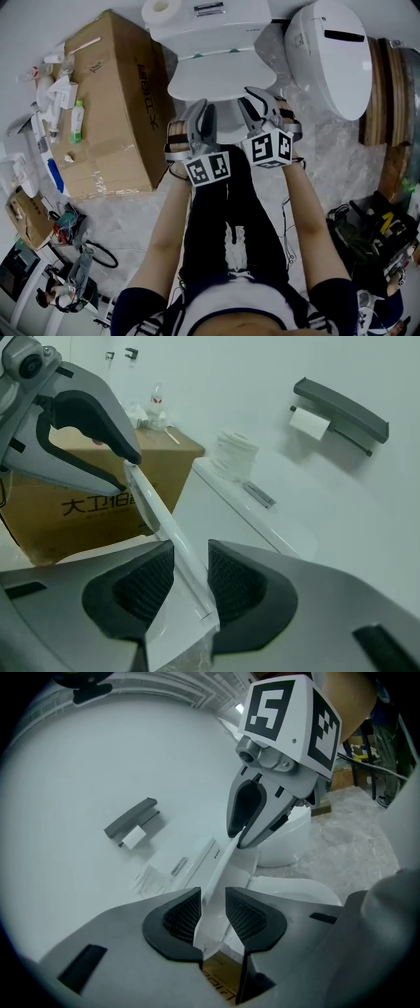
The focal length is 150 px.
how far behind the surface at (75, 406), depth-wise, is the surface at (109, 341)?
1238 millimetres.
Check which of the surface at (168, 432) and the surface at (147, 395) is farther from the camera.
The surface at (147, 395).
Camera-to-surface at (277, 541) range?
284 millimetres.
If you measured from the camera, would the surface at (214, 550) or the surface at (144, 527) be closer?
The surface at (214, 550).
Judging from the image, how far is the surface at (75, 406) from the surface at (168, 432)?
674 millimetres.
